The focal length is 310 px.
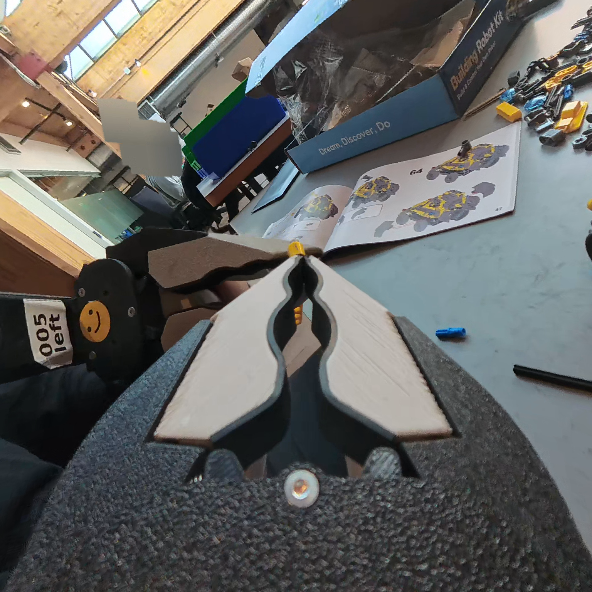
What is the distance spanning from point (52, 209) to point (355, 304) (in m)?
5.737

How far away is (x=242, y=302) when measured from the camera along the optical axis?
104 mm

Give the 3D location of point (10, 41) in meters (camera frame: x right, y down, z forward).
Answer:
(-3.313, -2.965, 3.634)

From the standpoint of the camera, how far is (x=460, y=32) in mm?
343

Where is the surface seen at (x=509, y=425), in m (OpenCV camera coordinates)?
(0.046, 0.027, 0.065)

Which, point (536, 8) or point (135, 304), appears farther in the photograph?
point (536, 8)

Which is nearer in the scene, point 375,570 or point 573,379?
point 375,570

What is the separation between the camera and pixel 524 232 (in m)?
0.190

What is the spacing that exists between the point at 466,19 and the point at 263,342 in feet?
1.540

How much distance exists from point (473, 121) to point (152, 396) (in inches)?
15.31

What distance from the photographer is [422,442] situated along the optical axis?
0.207 feet

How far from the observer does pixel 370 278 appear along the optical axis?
0.861 feet

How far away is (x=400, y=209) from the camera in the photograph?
291mm

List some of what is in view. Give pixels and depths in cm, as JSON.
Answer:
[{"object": "open blue box", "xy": [374, 133], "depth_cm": 42.3}, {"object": "open booklet", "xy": [434, 193], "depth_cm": 27.7}]

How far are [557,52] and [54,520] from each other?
1.516 feet

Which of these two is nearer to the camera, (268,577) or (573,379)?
(268,577)

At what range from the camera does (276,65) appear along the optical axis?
0.439m

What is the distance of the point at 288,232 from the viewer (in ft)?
1.272
